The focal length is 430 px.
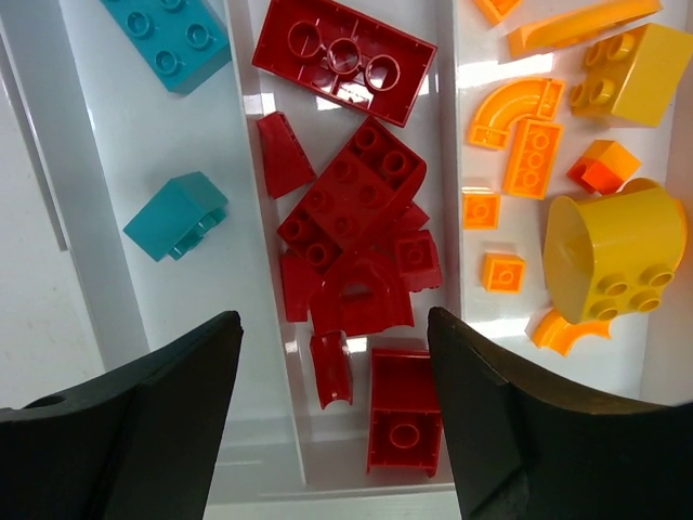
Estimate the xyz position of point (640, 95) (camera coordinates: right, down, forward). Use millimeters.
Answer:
(106, -61, 154)

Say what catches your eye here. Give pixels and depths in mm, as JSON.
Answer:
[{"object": "red brick", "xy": [402, 410], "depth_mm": 180}]

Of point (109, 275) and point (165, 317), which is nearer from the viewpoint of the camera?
point (109, 275)

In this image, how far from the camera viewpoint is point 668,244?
152mm

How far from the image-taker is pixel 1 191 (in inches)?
8.27

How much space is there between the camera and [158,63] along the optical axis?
0.163 metres

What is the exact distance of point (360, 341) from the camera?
0.718 feet

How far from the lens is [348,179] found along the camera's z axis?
17.0 cm

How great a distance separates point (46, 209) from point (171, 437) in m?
0.126

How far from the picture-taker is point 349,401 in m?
0.213

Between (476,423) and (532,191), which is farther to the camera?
(532,191)

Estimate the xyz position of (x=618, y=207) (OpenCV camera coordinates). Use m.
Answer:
(0.098, -0.020, 0.154)

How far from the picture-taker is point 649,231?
152mm

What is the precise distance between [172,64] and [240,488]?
7.80 inches

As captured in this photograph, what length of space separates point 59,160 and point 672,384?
0.295m

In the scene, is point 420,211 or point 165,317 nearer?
point 420,211

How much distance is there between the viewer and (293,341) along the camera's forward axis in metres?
0.218

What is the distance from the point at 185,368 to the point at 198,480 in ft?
0.102
